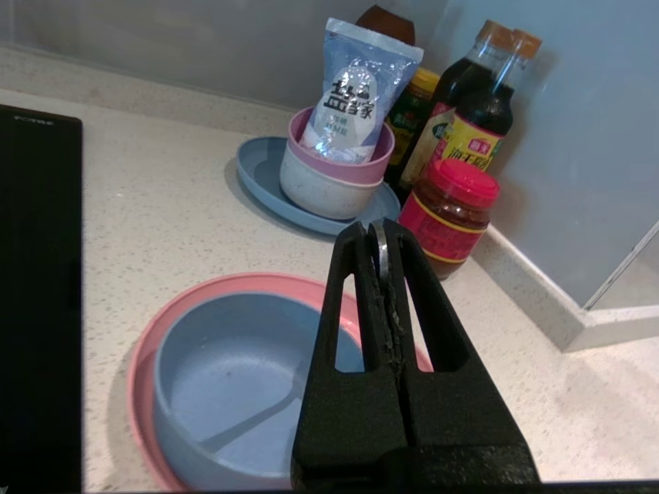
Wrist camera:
The segment joining the spot at (134, 471) and the blue bowl seen at (228, 384) has a length of 6.9 cm.
Of the blue bowl seen at (228, 384) and the spot at (537, 236), the more distant from the viewpoint is the spot at (537, 236).
The range offset of the worktop seen at (180, 206) beyond the pink plate seen at (142, 357) is 17.5 cm.
The camera's distance to the spot at (267, 297) comes out to 28.6 cm.
In camera coordinates, the red-lidded jar seen at (451, 213) has a depth of 43.8 cm.
